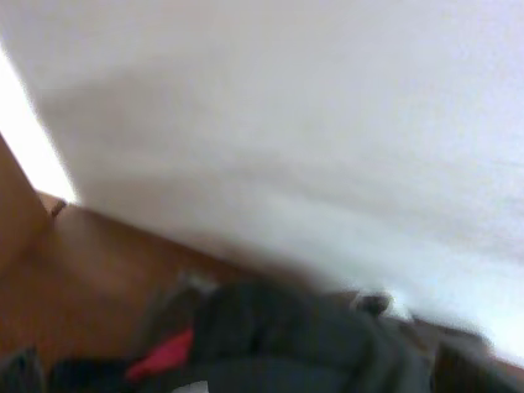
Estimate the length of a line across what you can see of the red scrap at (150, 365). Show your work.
Actual size ~ 4.7 cm
Edge pixels: (128, 379), (192, 341)
Size in the image = sqrt((192 - 128)**2 + (379 - 341)**2) = 74 px
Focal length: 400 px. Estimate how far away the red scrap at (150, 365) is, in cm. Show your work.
Depth = focal length * actual size / size in the image = 400 * 4.7 / 74 = 25.4 cm
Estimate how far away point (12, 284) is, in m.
0.39
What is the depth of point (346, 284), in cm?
34.0
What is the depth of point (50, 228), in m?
0.43
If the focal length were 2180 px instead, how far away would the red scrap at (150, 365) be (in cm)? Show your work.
Depth = focal length * actual size / size in the image = 2180 * 4.7 / 74 = 138.5 cm
